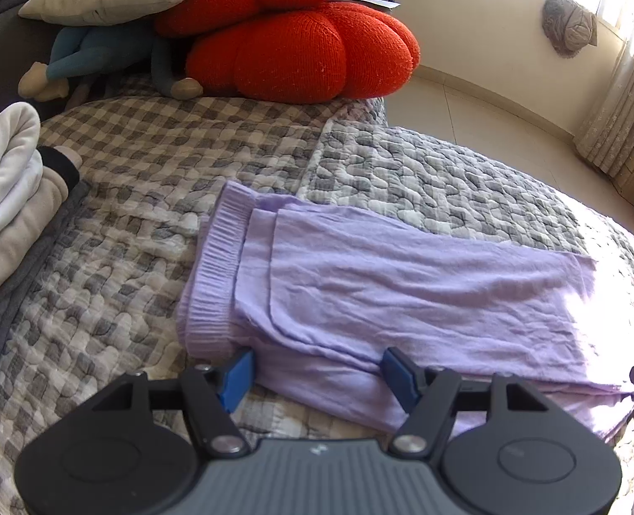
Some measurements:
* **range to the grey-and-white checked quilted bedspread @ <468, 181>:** 0.292 metres
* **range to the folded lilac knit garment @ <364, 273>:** 0.182 metres
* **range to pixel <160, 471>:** 0.043 metres
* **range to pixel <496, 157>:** 1.200 metres
